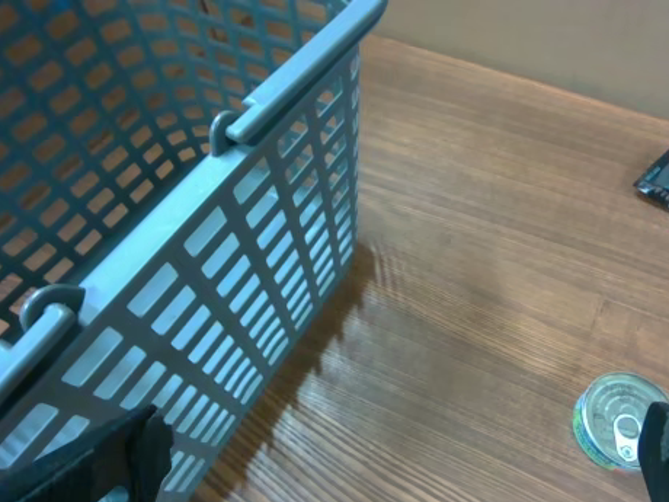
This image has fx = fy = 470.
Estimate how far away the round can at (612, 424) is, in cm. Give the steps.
Real size ≈ 7.7 cm
Edges: (596, 462), (635, 375)
Apparent size = √((635 - 596)² + (462 - 375)²) = 95 px
Depth = focal length · real size / apparent size = 470 · 7.7 / 95 = 38.1 cm
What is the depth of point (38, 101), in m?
0.37
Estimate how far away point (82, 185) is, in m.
0.44
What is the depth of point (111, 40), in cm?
40.2
